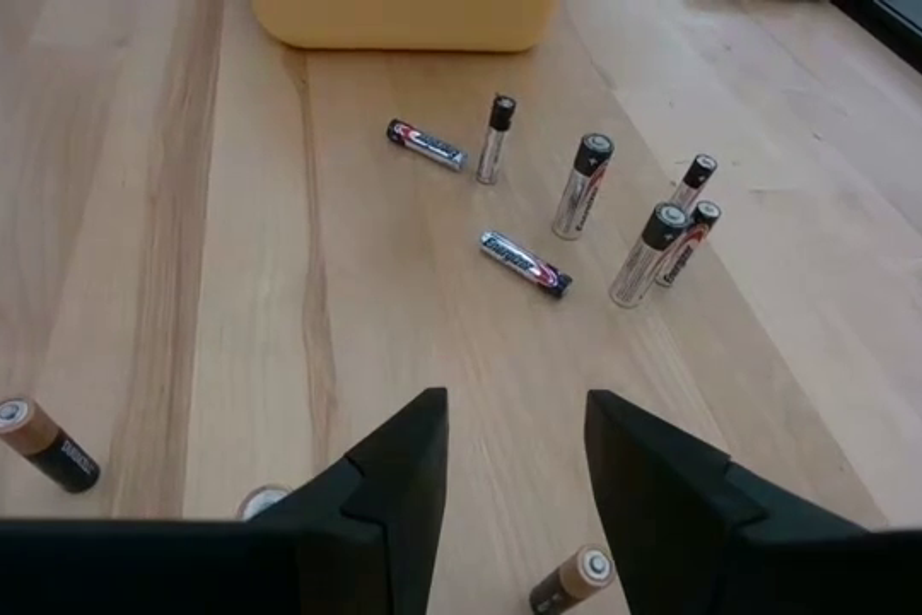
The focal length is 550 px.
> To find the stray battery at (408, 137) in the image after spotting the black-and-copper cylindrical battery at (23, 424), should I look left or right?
Right
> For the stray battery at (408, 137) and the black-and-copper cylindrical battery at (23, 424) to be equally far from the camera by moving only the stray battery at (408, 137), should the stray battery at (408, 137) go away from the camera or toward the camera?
Toward the camera
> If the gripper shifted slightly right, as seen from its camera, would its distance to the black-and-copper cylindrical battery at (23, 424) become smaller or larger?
Larger
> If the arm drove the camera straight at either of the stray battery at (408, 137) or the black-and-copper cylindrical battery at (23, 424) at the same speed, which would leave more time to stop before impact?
The stray battery
